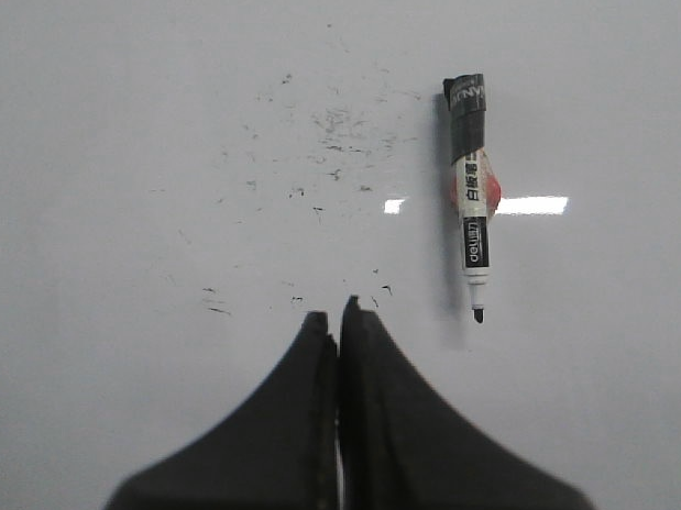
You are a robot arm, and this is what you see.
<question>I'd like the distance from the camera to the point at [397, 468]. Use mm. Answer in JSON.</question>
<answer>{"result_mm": 66}</answer>
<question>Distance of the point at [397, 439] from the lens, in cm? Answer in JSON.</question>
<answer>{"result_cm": 7.1}</answer>
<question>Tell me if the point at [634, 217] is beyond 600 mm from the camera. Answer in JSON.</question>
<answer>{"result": false}</answer>
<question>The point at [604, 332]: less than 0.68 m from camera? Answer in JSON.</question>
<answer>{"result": true}</answer>
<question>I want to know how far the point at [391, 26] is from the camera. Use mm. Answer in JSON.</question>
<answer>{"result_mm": 318}</answer>
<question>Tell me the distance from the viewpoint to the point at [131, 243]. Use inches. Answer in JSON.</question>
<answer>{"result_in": 12.6}</answer>
